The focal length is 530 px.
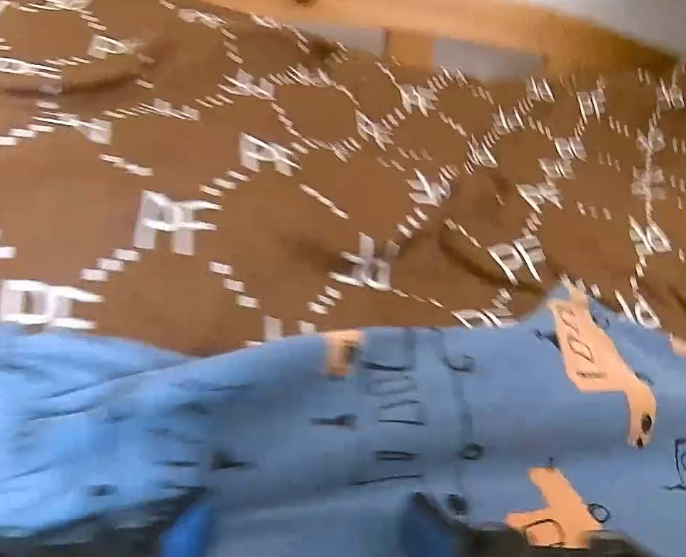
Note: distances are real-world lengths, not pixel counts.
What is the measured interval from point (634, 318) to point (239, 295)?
0.217 m

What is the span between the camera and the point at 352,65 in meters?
0.429

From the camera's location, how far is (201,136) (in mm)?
261

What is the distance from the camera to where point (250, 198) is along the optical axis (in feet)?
0.805

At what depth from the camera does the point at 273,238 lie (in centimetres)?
24.2

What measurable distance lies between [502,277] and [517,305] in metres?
0.021

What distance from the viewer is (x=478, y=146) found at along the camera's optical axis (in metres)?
0.431

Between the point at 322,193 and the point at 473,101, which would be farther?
the point at 473,101

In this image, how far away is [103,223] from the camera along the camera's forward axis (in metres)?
0.194

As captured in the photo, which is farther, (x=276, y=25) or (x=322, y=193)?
(x=276, y=25)

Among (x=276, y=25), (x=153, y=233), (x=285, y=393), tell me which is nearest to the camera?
(x=285, y=393)

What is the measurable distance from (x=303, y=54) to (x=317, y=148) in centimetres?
12.8

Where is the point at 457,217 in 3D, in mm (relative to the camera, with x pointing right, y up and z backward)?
(70, 39, -321)

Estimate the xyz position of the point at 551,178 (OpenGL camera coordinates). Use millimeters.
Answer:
(158, 81, -379)

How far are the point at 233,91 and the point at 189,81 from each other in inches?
1.27

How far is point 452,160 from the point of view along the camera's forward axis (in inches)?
15.81

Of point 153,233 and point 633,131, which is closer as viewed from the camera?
point 153,233

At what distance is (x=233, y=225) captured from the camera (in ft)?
0.764

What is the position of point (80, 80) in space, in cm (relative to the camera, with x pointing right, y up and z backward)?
(-13.4, 11.0, -24.2)

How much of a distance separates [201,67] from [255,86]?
0.137ft

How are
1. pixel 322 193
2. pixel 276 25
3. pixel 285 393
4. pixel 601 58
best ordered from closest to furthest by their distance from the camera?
pixel 285 393 < pixel 322 193 < pixel 276 25 < pixel 601 58

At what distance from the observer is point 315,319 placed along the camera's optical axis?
0.782ft

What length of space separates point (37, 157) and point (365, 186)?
0.561 feet
